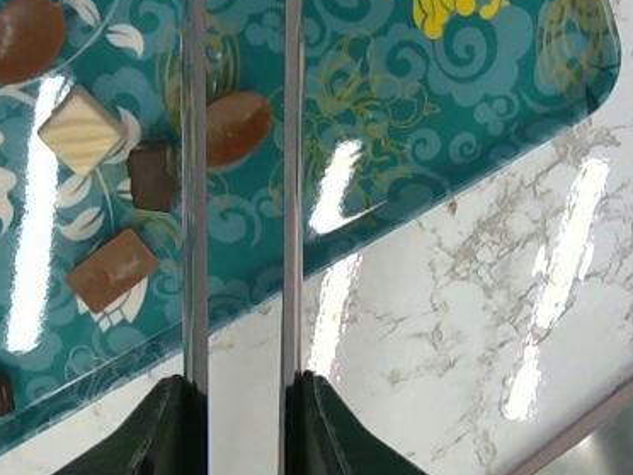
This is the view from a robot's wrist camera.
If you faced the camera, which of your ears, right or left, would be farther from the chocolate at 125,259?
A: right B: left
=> B
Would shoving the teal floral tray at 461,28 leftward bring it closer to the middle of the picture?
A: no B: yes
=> B
